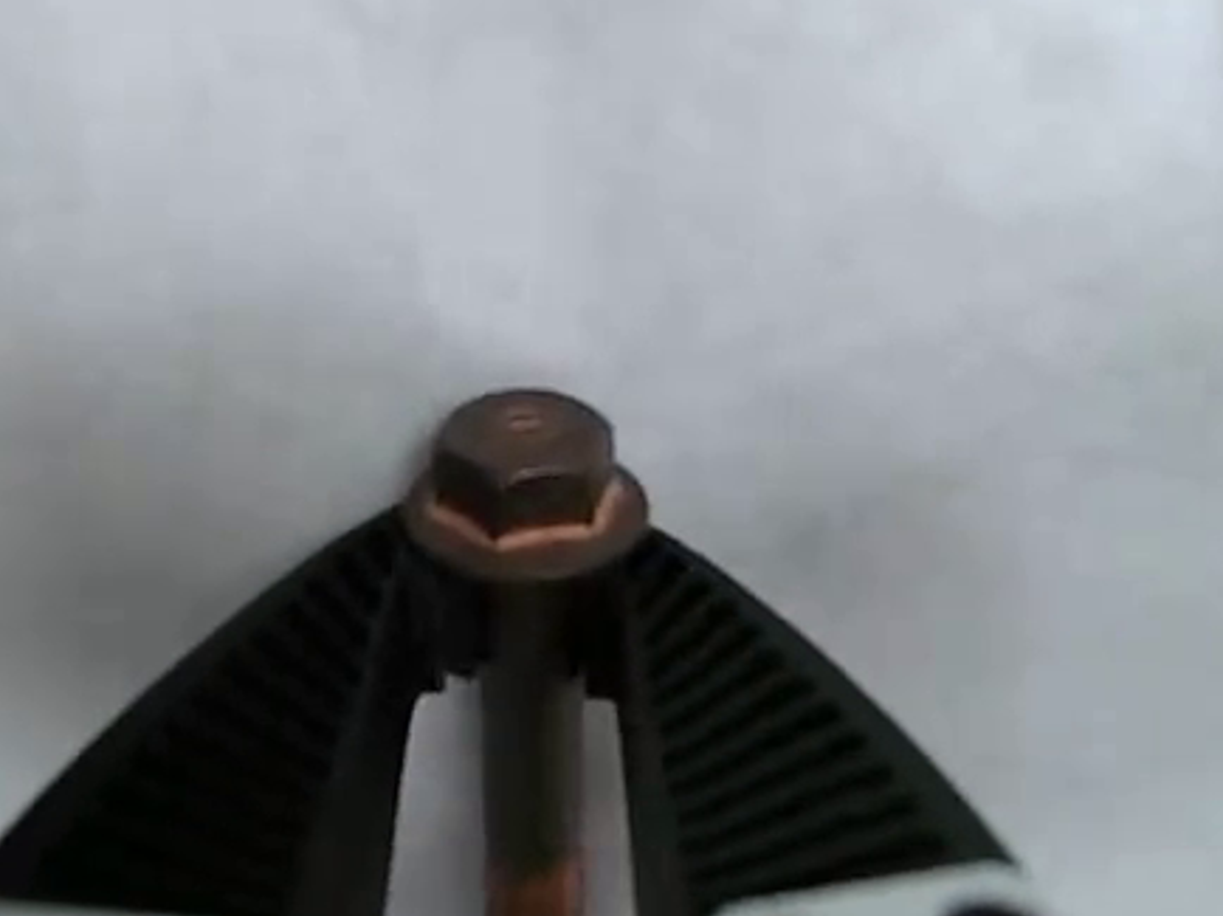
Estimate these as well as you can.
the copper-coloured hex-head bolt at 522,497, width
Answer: 2.1 centimetres
